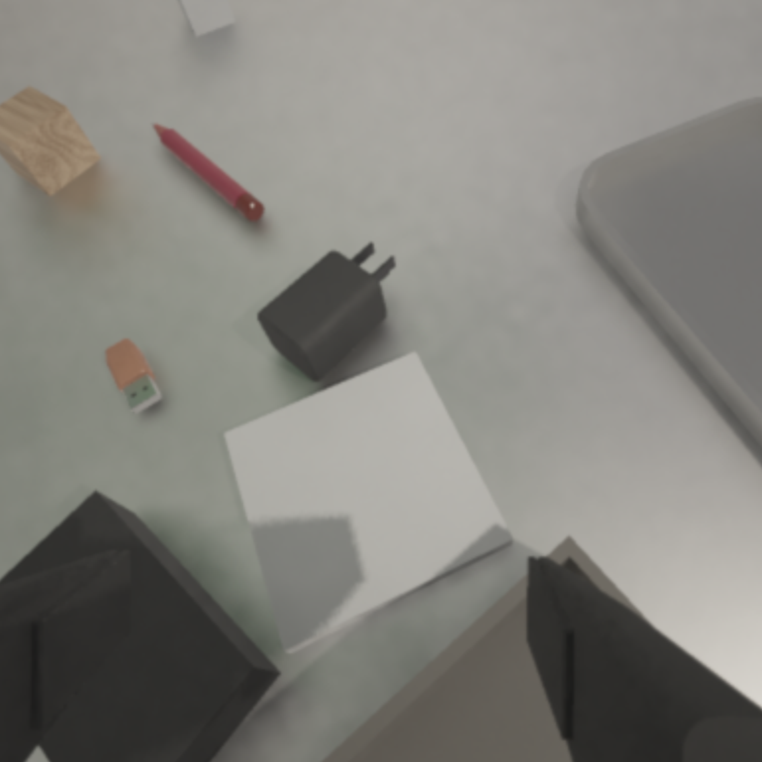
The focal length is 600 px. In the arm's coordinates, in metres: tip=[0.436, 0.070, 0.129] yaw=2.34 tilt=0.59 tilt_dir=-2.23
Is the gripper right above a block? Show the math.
Block: pixel (159, 669)
Going straight down, the gripper lands at: (381, 637)
Gap right in the picture ≈ -0.059 m
Gap up in the picture ≈ -0.011 m
Picture right, in the arm's axes = (cos(yaw), sin(yaw)) = (cos(2.34), sin(2.34)) = (-0.696, 0.718)
Picture up, in the arm's axes = (-sin(yaw), cos(yaw)) = (-0.718, -0.696)
Move = gap right * picture right + gap up * picture up = -0.059 * (-0.696, 0.718) + (-0.011) * (-0.718, -0.696) = (0.049, -0.035) m
New position = tip + move = (0.436, 0.070) + (0.049, -0.035) = (0.485, 0.035) m
Distance to move = sqrt(0.049^2 + (-0.035)^2) = 0.060 m
Lined up (within 0.02 m)? 0.060 >= 0.02, so no
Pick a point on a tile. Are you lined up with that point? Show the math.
Tile: pixel (361, 499)
Going straight down, the gripper lands at: (381, 637)
Gap right in the picture ≈ -0.007 m
Gap up in the picture ≈ 0.043 m
Picture right, in the arm's axes = (cos(yaw), sin(yaw)) = (cos(2.34), sin(2.34)) = (-0.696, 0.718)
Picture up, in the arm's axes = (-sin(yaw), cos(yaw)) = (-0.718, -0.696)
Move = gap right * picture right + gap up * picture up = -0.007 * (-0.696, 0.718) + 0.043 * (-0.718, -0.696) = (-0.026, -0.035) m
New position = tip + move = (0.436, 0.070) + (-0.026, -0.035) = (0.410, 0.035) m
Distance to move = sqrt((-0.026)^2 + (-0.035)^2) = 0.044 m
Lined up (within 0.02 m)? 0.044 >= 0.02, so no
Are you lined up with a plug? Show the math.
Plug: pixel (327, 311)
Going straight down, the gripper lands at: (381, 637)
Gap right in the picture ≈ -0.020 m
Gap up in the picture ≈ 0.111 m
Picture right, in the arm's axes = (cos(yaw), sin(yaw)) = (cos(2.34), sin(2.34)) = (-0.696, 0.718)
Picture up, in the arm's axes = (-sin(yaw), cos(yaw)) = (-0.718, -0.696)
Move = gap right * picture right + gap up * picture up = -0.020 * (-0.696, 0.718) + 0.111 * (-0.718, -0.696) = (-0.066, -0.092) m
New position = tip + move = (0.436, 0.070) + (-0.066, -0.092) = (0.370, -0.022) m
Distance to move = sqrt((-0.066)^2 + (-0.092)^2) = 0.113 m
Lined up (within 0.02 m)? 0.113 >= 0.02, so no
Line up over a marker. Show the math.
Marker: pixel (210, 173)
Going straight down, the gripper lands at: (381, 637)
Gap right in the picture ≈ -0.095 m
Gap up in the picture ≈ 0.216 m
Picture right, in the arm's axes = (cos(yaw), sin(yaw)) = (cos(2.34), sin(2.34)) = (-0.696, 0.718)
Picture up, in the arm's axes = (-sin(yaw), cos(yaw)) = (-0.718, -0.696)
Move = gap right * picture right + gap up * picture up = -0.095 * (-0.696, 0.718) + 0.216 * (-0.718, -0.696) = (-0.089, -0.219) m
New position = tip + move = (0.436, 0.070) + (-0.089, -0.219) = (0.347, -0.149) m
Distance to move = sqrt((-0.089)^2 + (-0.219)^2) = 0.236 m
Lined up before the move (within 0.02 m)? 0.236 >= 0.02, so no
